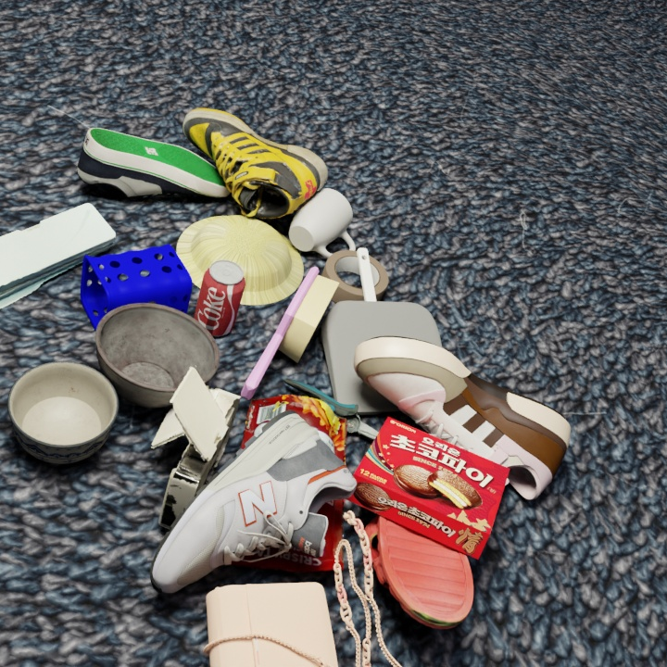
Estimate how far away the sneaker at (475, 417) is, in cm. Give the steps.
Opposite edges: (362, 342), (553, 474)
Physical size across the line of sight: about 28.3 cm
Size in pixels = sqrt((553 - 362)^2 + (474 - 342)^2) = 232 px
Focal length: about 850 px
Depth = focal length * physical size / size in pixels = 850 * 28.3 / 232 = 103.7 cm
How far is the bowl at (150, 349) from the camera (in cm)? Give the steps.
Opposite edges: (96, 355), (220, 355)
Physical size across the line of sight: about 14.5 cm
Size in pixels = 220 - 96 = 124 px
Depth = focal length * physical size / size in pixels = 850 * 14.5 / 124 = 99.4 cm
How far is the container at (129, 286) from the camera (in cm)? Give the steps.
Opposite edges: (80, 295), (190, 277)
Physical size across the line of sight: about 14.0 cm
Size in pixels = sqrt((190 - 80)^2 + (295 - 277)^2) = 111 px
Depth = focal length * physical size / size in pixels = 850 * 14.0 / 111 = 107.2 cm
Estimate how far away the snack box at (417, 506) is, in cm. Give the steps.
Opposite edges: (361, 458), (495, 516)
Physical size across the line of sight: about 16.3 cm
Size in pixels = sqrt((495 - 361)^2 + (516 - 458)^2) = 146 px
Depth = focal length * physical size / size in pixels = 850 * 16.3 / 146 = 94.9 cm
